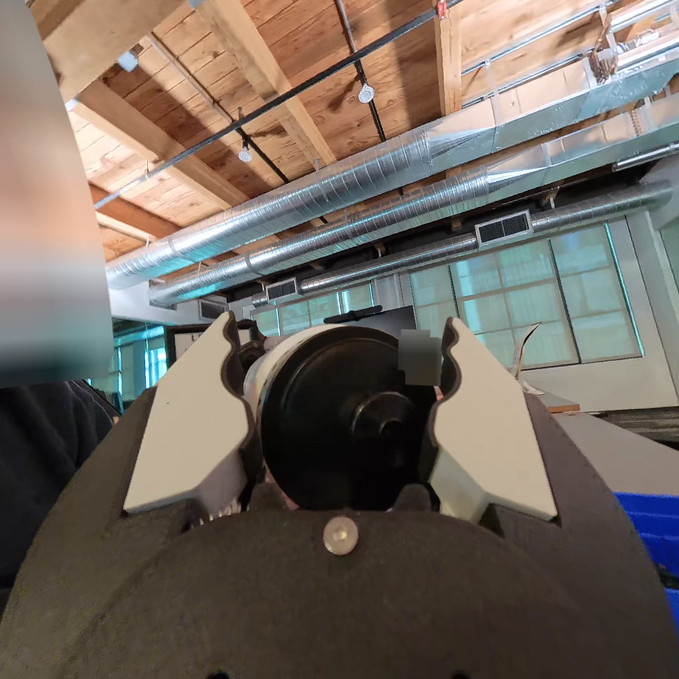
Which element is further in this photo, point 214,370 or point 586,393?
point 586,393

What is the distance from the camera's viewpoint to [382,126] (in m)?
2.89

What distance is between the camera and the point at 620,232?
13.805 feet

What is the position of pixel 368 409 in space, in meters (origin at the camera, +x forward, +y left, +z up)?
(0.109, -0.011, -0.027)

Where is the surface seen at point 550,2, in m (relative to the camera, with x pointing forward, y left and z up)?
(2.051, -1.521, 2.425)

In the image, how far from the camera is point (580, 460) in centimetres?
6.6

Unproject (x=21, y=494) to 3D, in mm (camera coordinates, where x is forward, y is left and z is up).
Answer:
(259, 289, -141)

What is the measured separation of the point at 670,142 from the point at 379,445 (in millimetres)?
4406

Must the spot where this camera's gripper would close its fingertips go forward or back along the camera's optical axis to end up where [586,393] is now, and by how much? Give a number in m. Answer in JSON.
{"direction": "forward", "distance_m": 4.017}

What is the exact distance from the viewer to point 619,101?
2197 mm

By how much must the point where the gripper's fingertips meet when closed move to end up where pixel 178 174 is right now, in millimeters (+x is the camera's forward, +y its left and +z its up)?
(2592, 1553, 1575)

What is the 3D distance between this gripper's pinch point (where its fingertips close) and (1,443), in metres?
0.36

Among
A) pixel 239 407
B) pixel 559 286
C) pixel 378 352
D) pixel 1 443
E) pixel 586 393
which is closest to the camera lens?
pixel 239 407

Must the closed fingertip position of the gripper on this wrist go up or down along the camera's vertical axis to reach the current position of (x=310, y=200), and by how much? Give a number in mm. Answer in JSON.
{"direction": "up", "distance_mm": 1404}

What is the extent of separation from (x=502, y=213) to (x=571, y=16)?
2448mm

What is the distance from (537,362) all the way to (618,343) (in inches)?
41.04

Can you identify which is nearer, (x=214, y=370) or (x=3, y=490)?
(x=214, y=370)

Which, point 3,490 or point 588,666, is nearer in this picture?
point 588,666

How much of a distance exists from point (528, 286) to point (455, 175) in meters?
2.60

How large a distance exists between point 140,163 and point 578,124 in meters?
4.44

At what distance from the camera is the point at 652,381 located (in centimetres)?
391.6

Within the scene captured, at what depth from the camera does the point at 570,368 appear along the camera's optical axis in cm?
427.7

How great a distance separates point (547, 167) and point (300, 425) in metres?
3.75

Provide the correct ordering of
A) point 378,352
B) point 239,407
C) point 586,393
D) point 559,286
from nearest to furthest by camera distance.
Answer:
point 239,407 < point 378,352 < point 586,393 < point 559,286

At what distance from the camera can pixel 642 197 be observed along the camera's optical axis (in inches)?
139.83

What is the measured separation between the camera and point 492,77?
2.52 m

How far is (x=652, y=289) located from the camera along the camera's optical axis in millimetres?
3927
